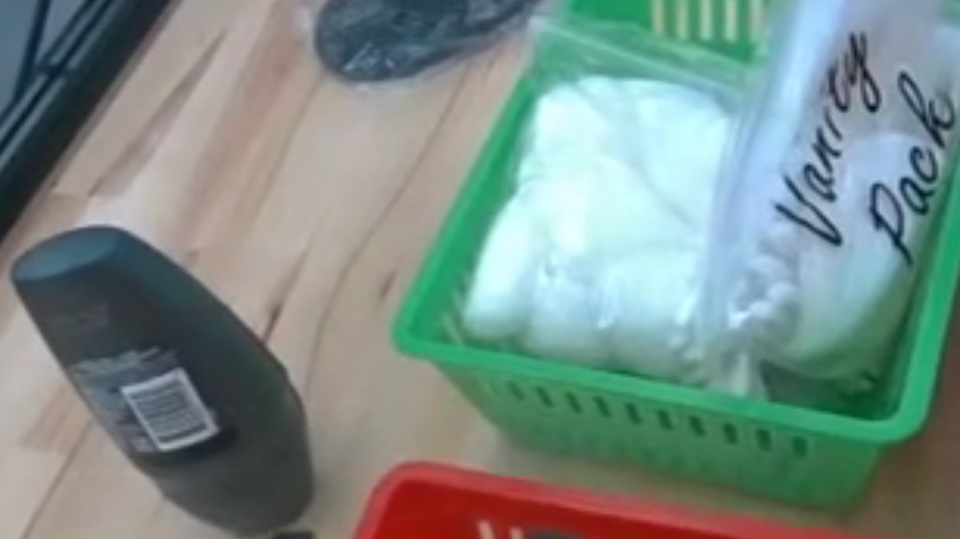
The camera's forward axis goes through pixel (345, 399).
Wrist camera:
Q: Where would the white packet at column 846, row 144 be in the camera's coordinate system (x right, y down, z forward)? Give x, y, z in inches.
A: (4.0, -2.0, 7.9)
Q: Output the position of the dark bottle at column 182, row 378 relative to the camera: x, y, z in inches, axes x right, y down, z forward.
A: (-1.5, -0.2, 9.1)
